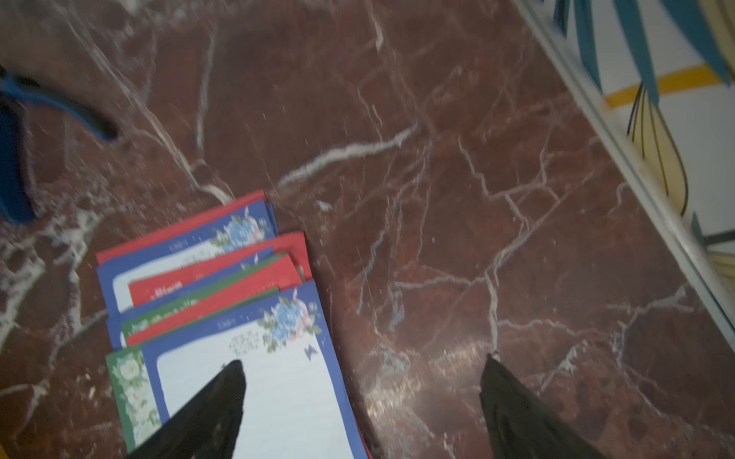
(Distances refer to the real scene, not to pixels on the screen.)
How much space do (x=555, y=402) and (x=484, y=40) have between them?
284 mm

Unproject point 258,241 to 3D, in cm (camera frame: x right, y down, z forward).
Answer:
(-9.0, 1.2, 22.8)

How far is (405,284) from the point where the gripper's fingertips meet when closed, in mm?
129

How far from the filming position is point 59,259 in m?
0.25

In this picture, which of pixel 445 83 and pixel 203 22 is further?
pixel 203 22

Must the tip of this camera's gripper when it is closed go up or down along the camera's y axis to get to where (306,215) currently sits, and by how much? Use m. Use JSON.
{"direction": "up", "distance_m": 0.060}

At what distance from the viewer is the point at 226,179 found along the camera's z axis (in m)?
0.24

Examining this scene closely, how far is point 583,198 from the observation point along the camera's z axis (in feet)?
0.69

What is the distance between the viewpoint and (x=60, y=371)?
24.3 centimetres

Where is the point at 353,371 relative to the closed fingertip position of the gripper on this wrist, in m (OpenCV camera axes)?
(-0.007, 0.064, 0.124)

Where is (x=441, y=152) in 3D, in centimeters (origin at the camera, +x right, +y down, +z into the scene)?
(6.9, -5.9, 22.1)

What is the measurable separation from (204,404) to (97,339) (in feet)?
0.88

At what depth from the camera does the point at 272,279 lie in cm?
21.9

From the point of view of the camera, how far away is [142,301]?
0.23m

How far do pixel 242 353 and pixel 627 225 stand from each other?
0.33 m

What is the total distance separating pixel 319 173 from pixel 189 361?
0.632ft

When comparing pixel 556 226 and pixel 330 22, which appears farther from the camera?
pixel 330 22

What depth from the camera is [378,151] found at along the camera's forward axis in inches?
8.89

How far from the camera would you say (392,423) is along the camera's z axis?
214 millimetres

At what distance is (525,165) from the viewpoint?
21.5 centimetres

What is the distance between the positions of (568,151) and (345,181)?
0.611ft

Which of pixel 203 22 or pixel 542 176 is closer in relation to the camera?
pixel 542 176

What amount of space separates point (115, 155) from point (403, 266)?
0.29m

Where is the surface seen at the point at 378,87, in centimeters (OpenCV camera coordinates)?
(1.5, -11.5, 22.8)

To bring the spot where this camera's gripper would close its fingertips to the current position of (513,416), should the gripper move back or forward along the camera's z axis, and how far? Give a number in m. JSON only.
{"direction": "back", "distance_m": 0.019}
